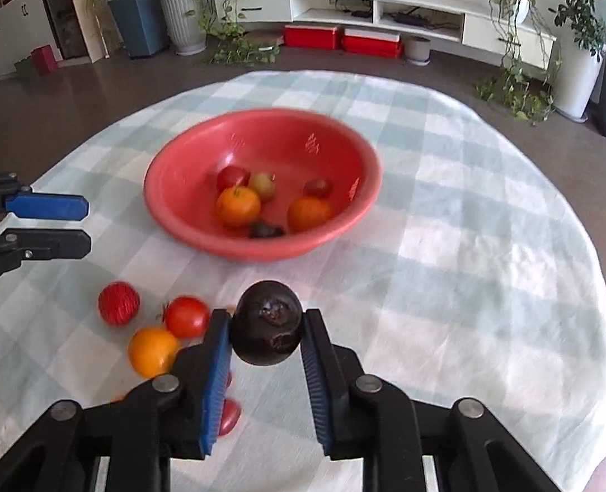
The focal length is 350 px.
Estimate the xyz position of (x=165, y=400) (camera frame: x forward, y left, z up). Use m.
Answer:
(0.071, 0.032, -0.037)

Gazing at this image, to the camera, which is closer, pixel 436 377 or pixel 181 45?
pixel 436 377

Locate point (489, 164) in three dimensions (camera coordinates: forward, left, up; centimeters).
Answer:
(36.0, -22.6, 9.4)

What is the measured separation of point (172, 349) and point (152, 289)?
7.6 cm

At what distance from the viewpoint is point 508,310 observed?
238mm

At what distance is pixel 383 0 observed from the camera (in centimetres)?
147.8

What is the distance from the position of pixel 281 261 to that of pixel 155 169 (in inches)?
5.20

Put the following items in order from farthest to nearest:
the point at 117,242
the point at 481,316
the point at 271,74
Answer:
1. the point at 271,74
2. the point at 117,242
3. the point at 481,316

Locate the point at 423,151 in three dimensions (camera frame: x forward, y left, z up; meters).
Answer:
(0.376, -0.143, 0.109)

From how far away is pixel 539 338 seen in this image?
0.218 meters

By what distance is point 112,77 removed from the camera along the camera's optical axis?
196.4 cm

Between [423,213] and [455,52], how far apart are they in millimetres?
2119

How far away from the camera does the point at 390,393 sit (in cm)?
7.7

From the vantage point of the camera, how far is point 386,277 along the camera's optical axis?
0.865ft

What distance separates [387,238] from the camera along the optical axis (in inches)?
11.41

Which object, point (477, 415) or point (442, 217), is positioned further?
point (442, 217)

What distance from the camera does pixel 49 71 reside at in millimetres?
2412

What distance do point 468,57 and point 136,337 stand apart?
2396 millimetres

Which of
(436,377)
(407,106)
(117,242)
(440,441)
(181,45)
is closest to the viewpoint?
(440,441)

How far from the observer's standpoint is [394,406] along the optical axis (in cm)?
7.2

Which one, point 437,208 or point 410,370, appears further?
point 437,208

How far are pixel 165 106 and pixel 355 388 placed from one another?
512mm

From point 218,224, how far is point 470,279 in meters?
0.221
